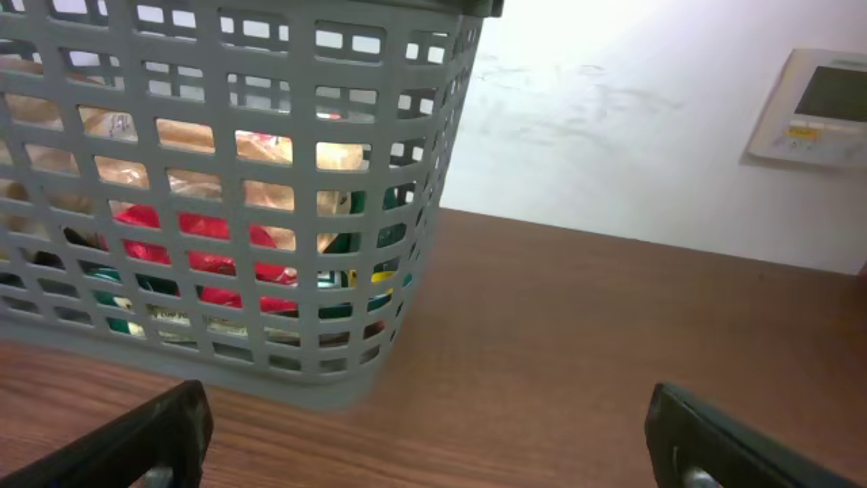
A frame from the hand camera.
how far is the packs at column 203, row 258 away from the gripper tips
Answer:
About 190 millimeters
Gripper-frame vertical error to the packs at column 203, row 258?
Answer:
Down by 35 millimeters
